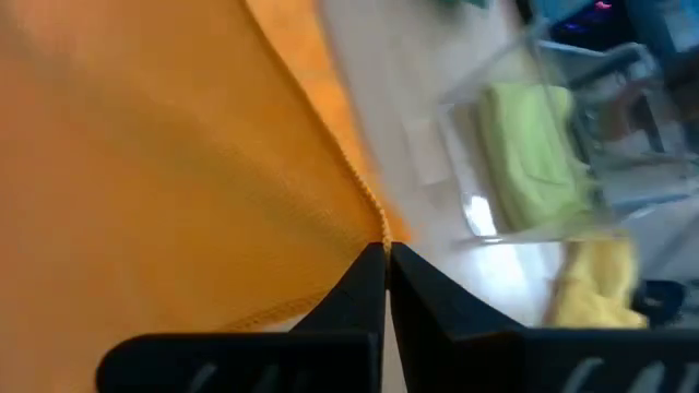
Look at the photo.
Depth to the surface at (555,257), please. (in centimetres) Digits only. 38.1
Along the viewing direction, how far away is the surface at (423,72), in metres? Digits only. 0.330
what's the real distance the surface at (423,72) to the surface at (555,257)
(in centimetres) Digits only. 24.3
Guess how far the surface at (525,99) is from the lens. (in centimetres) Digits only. 36.7
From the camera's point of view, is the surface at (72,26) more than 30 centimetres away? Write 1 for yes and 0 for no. 0
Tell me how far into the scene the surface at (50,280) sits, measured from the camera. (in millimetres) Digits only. 153
